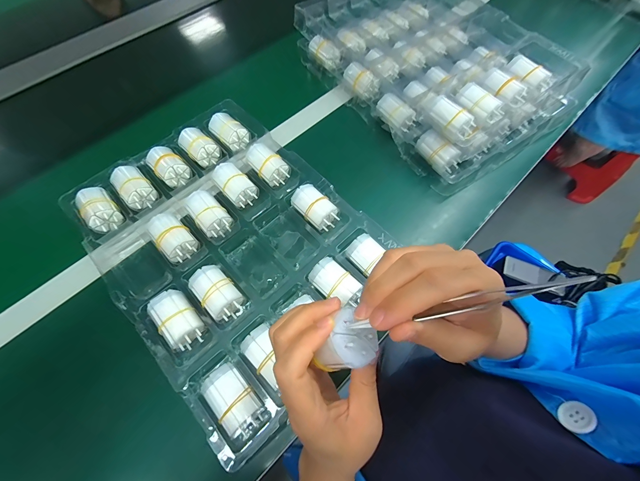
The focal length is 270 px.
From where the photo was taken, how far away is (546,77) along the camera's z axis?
385 millimetres

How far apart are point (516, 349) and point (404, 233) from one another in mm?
177

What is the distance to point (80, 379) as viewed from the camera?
1.225 feet

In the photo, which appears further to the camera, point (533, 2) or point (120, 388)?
point (533, 2)

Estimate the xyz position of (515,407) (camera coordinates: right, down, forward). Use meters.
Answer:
(0.144, 0.123, 0.203)

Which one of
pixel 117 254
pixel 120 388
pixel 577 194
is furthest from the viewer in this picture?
pixel 577 194

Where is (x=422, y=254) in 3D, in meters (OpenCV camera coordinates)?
(0.063, 0.009, 0.168)

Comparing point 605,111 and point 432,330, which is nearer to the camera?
point 432,330

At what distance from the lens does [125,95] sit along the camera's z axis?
1269 millimetres

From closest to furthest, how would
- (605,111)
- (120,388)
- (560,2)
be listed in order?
1. (120,388)
2. (560,2)
3. (605,111)

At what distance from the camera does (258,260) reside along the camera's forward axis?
1.156 ft

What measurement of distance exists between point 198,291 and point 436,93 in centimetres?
44.3

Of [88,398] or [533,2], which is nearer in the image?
[88,398]

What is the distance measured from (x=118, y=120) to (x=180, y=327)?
4.839ft

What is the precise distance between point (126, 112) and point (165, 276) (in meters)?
1.390

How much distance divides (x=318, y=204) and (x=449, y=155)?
19.7 cm

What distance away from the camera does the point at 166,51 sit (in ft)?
3.948

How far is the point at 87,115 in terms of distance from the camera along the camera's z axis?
3.965 ft

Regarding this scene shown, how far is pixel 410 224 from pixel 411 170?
8.7 cm

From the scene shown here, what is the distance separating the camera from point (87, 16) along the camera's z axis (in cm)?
109.2

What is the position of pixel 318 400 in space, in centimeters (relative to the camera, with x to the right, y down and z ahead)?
(-0.1, 10.1, 17.3)

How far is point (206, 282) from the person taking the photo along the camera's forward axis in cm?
30.3

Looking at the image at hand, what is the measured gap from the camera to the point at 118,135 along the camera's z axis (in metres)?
1.317
